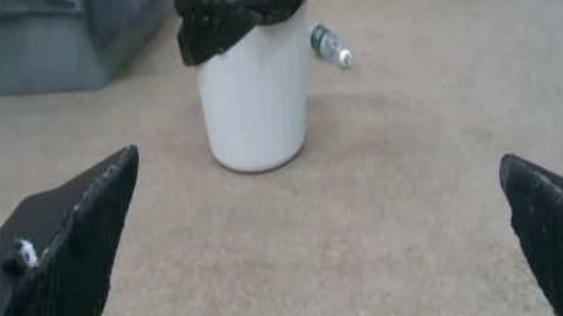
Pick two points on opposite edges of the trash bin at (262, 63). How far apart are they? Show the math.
True span ≈ 23.3 cm
Edges: (185, 63), (310, 63)
Span in the image = 310 - 185 = 125 px
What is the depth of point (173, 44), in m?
1.41
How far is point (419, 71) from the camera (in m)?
1.10
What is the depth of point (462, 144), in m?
0.84
